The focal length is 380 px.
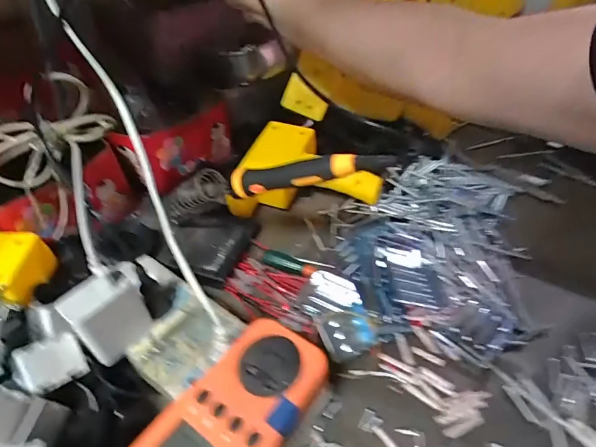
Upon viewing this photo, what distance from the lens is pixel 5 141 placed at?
303mm

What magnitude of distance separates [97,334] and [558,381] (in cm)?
34.1

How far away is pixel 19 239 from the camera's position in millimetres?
343

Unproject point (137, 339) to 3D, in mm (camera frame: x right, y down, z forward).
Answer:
(-127, 92, 303)

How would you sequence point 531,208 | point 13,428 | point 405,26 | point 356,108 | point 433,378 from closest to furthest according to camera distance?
point 13,428 < point 433,378 < point 405,26 < point 531,208 < point 356,108

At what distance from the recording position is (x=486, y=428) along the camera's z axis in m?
0.272

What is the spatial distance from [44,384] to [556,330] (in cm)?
39.2

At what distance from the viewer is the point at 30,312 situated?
297 mm

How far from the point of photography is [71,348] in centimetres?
27.5

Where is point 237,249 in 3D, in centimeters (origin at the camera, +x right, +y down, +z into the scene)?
(-6.4, 2.8, 40.2)

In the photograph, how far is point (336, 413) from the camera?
286mm

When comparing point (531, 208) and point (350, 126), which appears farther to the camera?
point (350, 126)

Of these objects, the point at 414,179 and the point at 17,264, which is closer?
the point at 17,264

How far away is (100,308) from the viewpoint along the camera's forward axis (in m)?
0.263

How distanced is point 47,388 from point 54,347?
27 mm

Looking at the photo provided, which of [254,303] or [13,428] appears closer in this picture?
[13,428]

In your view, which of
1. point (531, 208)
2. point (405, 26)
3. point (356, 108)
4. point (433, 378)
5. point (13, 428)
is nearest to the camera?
point (13, 428)

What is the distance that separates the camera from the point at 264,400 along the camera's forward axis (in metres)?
0.231

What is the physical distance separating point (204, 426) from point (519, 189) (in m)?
0.428

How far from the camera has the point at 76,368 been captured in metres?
0.271

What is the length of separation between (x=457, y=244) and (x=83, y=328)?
0.337m

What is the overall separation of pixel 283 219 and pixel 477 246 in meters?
0.206

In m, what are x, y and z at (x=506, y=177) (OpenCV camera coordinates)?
(0.260, -0.058, 0.482)
